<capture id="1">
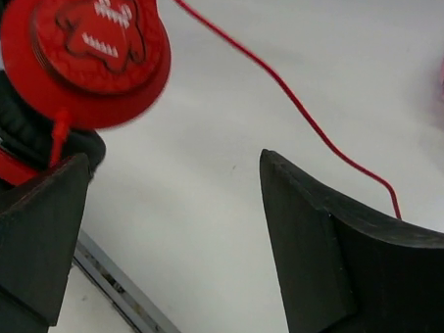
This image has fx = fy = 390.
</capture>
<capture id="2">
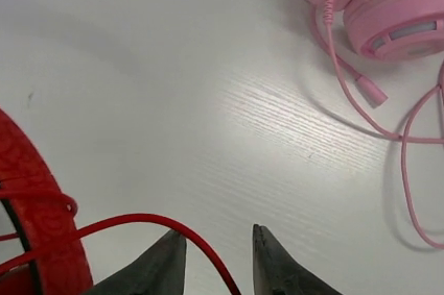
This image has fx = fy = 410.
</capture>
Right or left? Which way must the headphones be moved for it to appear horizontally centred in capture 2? left
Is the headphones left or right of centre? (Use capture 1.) left
